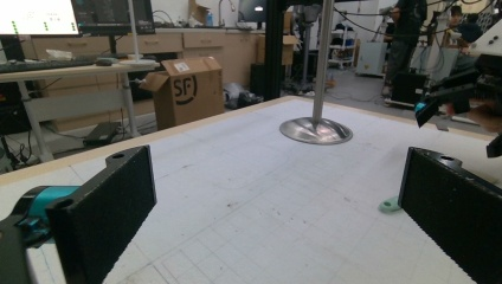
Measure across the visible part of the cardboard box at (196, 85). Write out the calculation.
Physical size ≈ 53.4 cm
Opposite edges: (153, 98), (221, 79)
Apparent size = √((221 − 153)² + (98 − 79)²) = 71 px
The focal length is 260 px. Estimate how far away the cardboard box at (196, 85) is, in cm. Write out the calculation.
Depth = focal length × physical size / apparent size = 260 × 53.4 / 71 = 195.5 cm
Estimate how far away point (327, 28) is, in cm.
47.6
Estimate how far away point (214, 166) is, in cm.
40.1
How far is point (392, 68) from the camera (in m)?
3.03
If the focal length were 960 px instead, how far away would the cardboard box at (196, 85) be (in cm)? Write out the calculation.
Depth = focal length × physical size / apparent size = 960 × 53.4 / 71 = 722.0 cm
